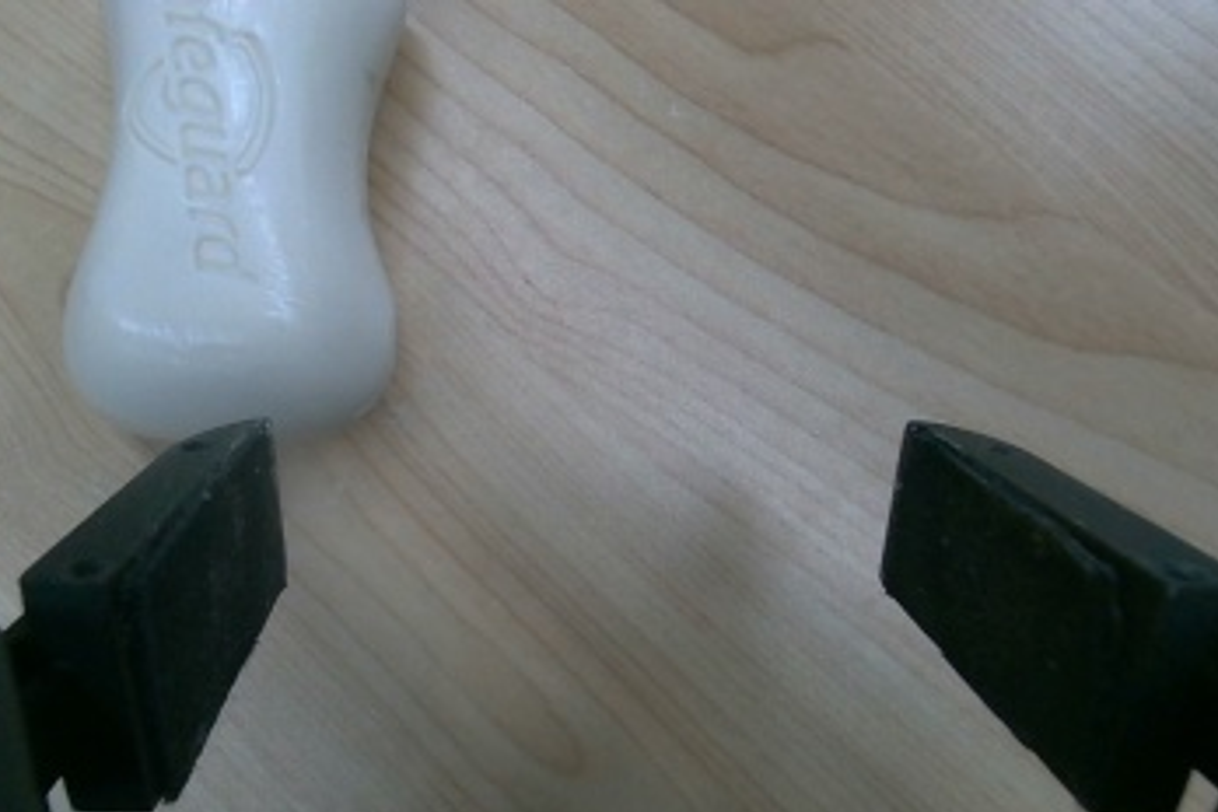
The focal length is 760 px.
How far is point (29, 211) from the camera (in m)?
0.141
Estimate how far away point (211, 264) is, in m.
0.108
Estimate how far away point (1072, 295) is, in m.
0.137
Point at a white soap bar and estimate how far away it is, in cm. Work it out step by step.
Location: (229, 302)
Endpoints: (99, 214), (368, 223)
Size in the image = √((368 - 99)² + (223 - 214)²) = 269 px
Real size ≈ 3.9 cm
Depth = focal length × real size / size in the image = 760 × 3.9 / 269 = 11.0 cm
